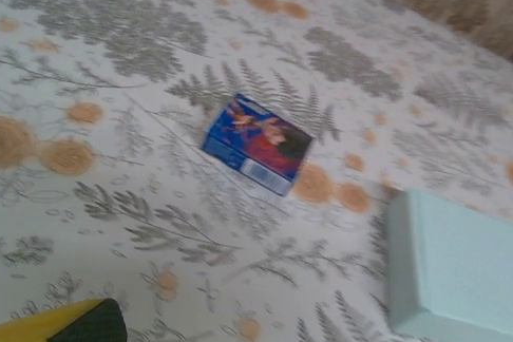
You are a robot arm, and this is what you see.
(1) How distant is the floral table cover at (132, 250) from the small blue packet at (257, 145)?
Solution: 110 mm
(2) 100 mm of clearance, enough for the small blue packet at (257, 145)?
Solution: yes
(3) Which has the larger depth value, the floral table cover at (132, 250) or the small blue packet at (257, 145)?
Solution: the small blue packet
